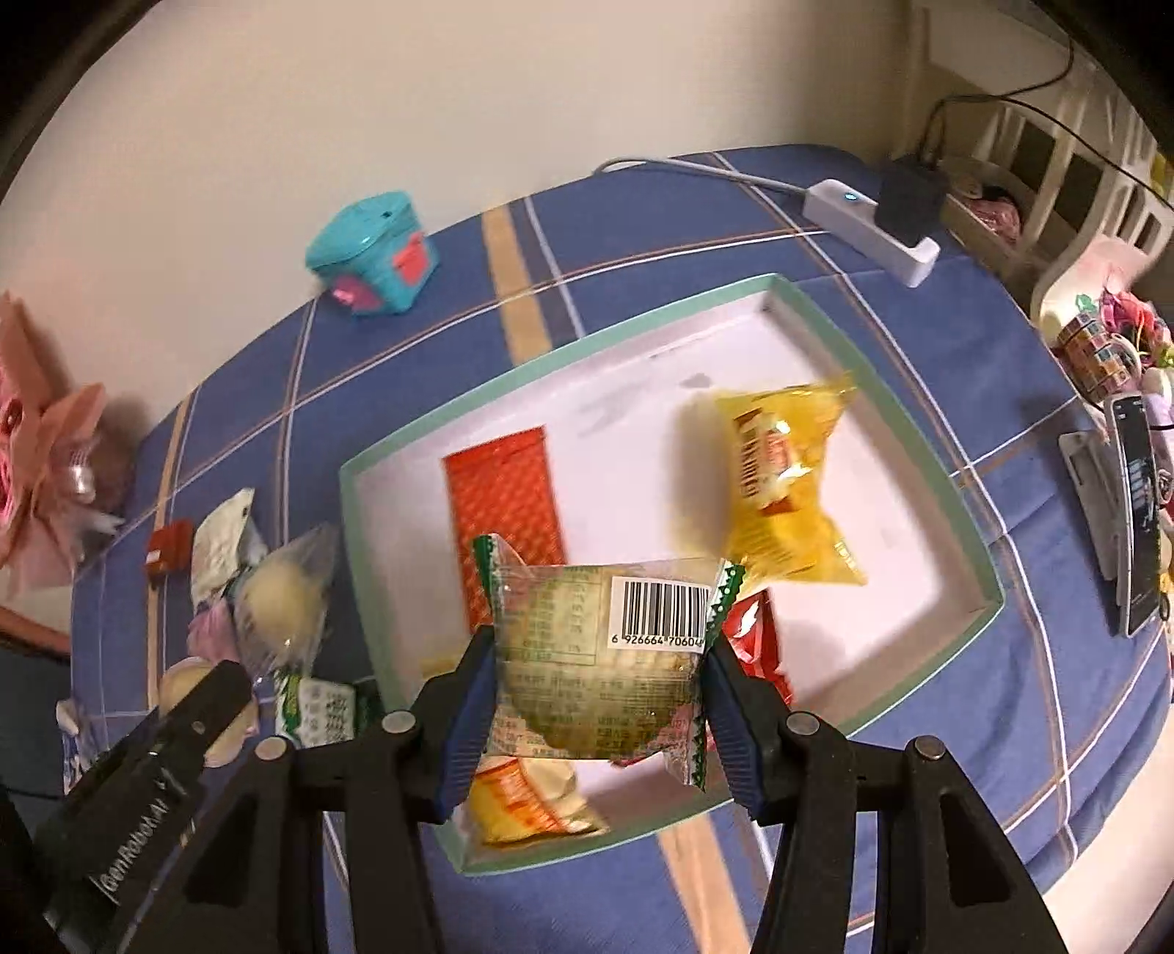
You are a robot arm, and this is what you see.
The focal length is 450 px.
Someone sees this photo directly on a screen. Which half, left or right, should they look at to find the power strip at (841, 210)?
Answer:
right
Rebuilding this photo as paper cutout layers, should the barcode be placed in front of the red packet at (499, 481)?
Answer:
yes
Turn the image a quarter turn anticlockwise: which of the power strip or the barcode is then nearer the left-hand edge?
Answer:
the power strip
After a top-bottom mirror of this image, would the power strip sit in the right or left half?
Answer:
right
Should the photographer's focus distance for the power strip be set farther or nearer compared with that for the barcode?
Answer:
farther
